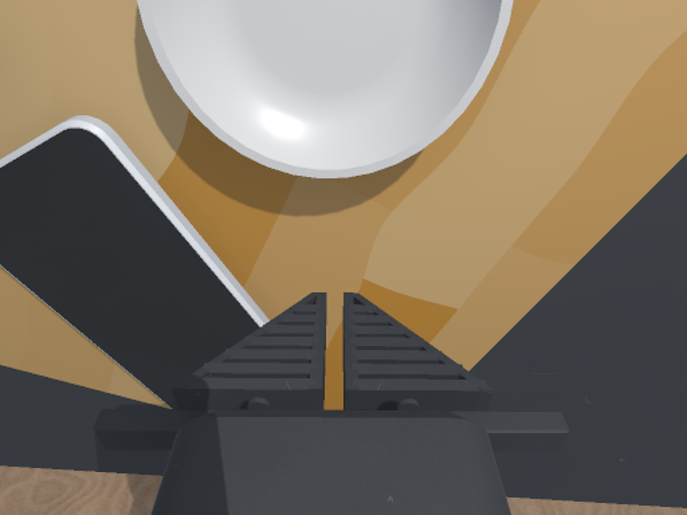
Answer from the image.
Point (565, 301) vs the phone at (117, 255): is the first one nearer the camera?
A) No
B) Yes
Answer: A
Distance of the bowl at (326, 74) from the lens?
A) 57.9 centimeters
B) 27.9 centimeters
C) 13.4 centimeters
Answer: C
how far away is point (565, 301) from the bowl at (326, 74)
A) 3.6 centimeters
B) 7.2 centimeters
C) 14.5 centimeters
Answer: C
